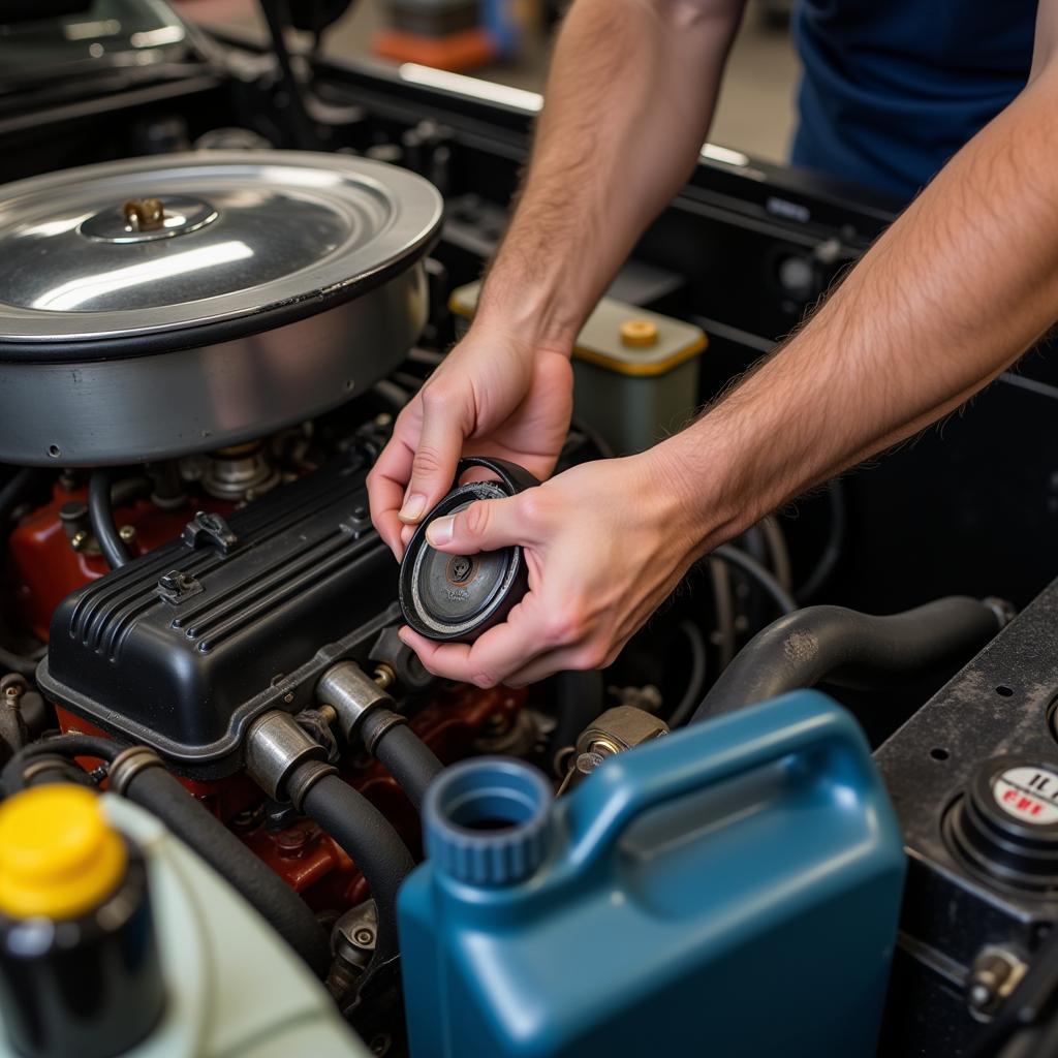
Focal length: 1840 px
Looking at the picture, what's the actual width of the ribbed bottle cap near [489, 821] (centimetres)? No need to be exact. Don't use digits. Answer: five centimetres
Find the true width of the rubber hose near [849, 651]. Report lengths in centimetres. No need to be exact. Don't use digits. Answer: four centimetres
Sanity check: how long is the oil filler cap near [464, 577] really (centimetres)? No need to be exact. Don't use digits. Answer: ten centimetres
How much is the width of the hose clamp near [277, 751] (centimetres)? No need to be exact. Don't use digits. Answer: four centimetres
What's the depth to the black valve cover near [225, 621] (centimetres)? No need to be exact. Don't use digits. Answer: ninety-six centimetres
